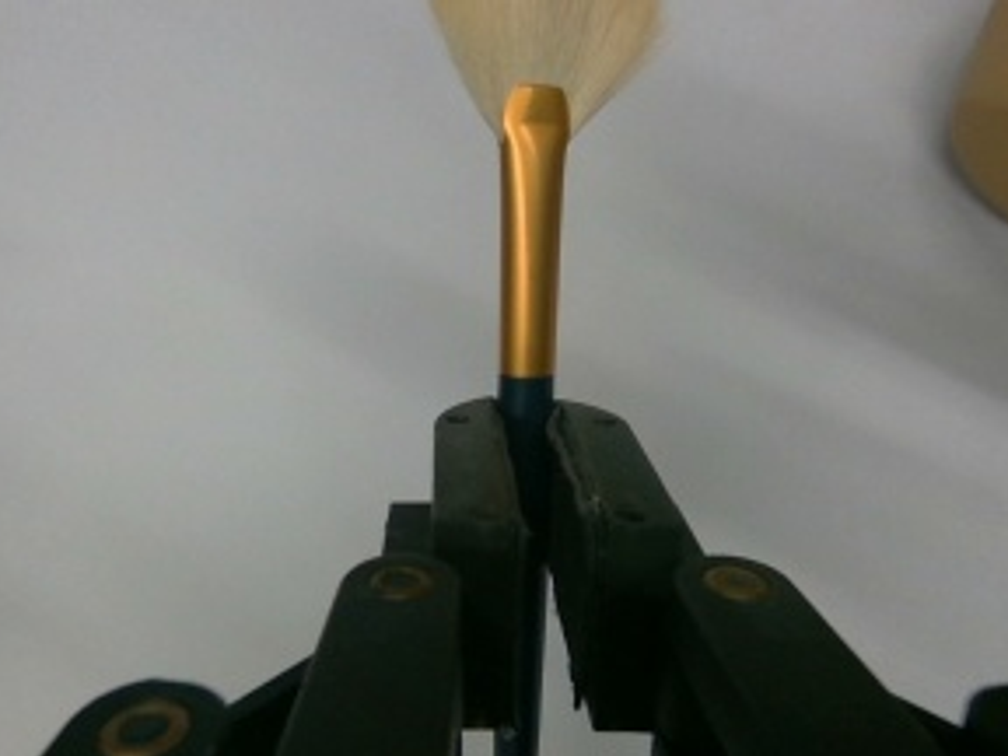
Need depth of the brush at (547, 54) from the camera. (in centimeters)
7.7 cm
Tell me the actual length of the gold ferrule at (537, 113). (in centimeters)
3.0 cm
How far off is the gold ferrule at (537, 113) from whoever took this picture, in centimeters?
7.8 cm
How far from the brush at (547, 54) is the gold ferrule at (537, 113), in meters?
0.006 m
